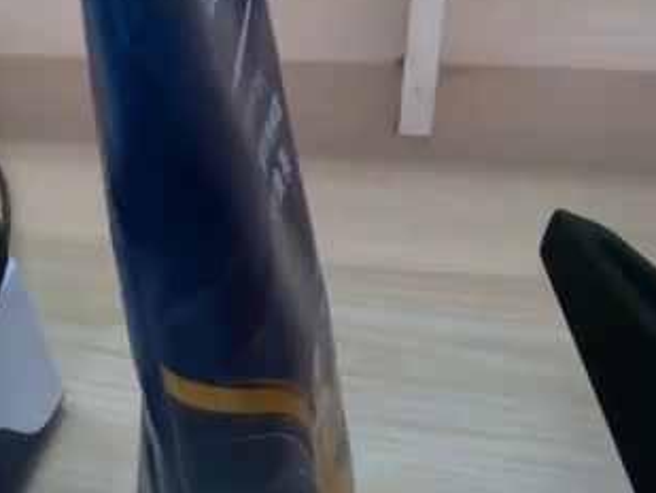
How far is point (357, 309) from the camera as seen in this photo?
0.286 metres

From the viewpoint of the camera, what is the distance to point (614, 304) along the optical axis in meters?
0.106

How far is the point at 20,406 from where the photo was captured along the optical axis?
21.1 centimetres

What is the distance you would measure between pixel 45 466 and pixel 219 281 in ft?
0.535

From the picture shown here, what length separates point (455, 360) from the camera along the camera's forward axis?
0.869 ft

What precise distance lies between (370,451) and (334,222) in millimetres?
129

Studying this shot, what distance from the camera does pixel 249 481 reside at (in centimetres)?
12.7

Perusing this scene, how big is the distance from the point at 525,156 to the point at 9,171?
11.12 inches

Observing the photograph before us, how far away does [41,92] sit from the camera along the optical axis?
457mm

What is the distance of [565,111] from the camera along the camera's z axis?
16.04 inches

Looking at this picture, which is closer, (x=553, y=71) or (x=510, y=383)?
(x=510, y=383)

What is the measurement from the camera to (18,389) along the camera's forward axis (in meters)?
0.209

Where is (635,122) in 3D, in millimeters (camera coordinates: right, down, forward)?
(162, -66, 396)

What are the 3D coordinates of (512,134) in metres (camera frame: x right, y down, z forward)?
(0.097, -0.059, 0.390)

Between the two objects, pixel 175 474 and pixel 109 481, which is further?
pixel 109 481

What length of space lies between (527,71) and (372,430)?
0.288m

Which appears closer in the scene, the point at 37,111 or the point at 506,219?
the point at 506,219
